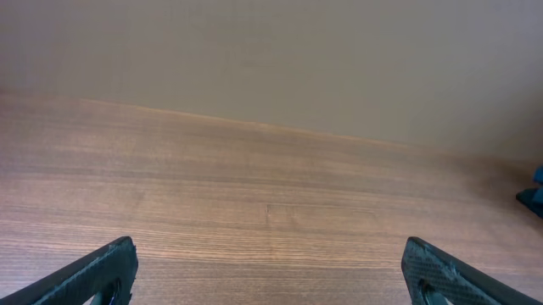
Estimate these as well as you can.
The distance from the camera to the beige wall @ (280, 58) is 0.561 m.
The distance from the camera to the spot at (187, 124) is 0.552 m.
The distance from the camera to the spot at (327, 30) is 0.542 m.
The distance from the camera to the spot at (355, 69) is 0.589 m.
The distance from the camera to the spot at (166, 220) is 0.326 m.
The distance from the camera to the spot at (155, 286) is 0.254 m.
The distance from the beige wall @ (280, 58) to the spot at (230, 137) is 0.191 m.
The spot at (462, 201) sits 0.512 m from the camera.
